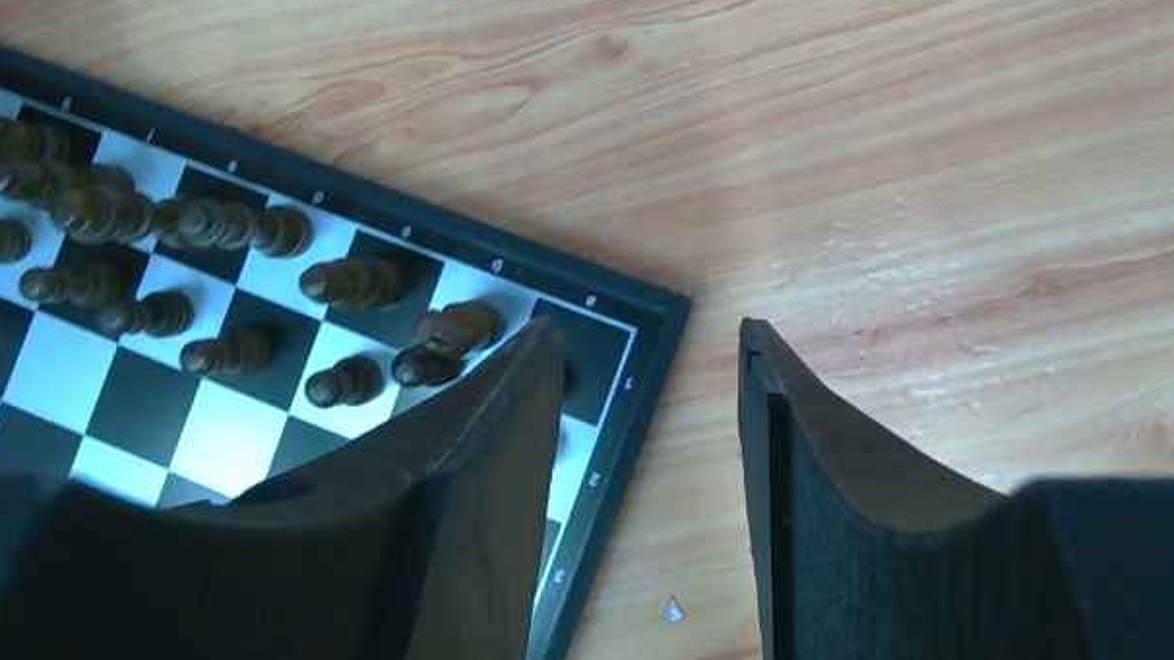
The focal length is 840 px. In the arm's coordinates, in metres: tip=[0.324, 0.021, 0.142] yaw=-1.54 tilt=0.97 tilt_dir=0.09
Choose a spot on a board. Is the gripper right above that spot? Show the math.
Board: pixel (8, 390)
Going straight down, the gripper lands at: (698, 329)
Offset right in the image ≈ -0.229 m
Offset up in the image ≈ -0.020 m
Image right, in the arm's axes = (cos(yaw), sin(yaw)) = (cos(-1.54), sin(-1.54)) = (0.031, -1.000)
Image up, in the arm's axes = (-sin(yaw), cos(yaw)) = (1.000, 0.031)
Move = offset right · image right + offset up · image up = -0.229 · (0.031, -1.000) + (-0.020) · (1.000, 0.031) = (-0.027, 0.228) m
Target = tip + move = (0.324, 0.021) + (-0.027, 0.228) = (0.297, 0.249) m
Length of the move = √((-0.027)² + 0.228²) = 0.230 m
Lined up (within 0.02 m)? 0.230 ≥ 0.02, so no
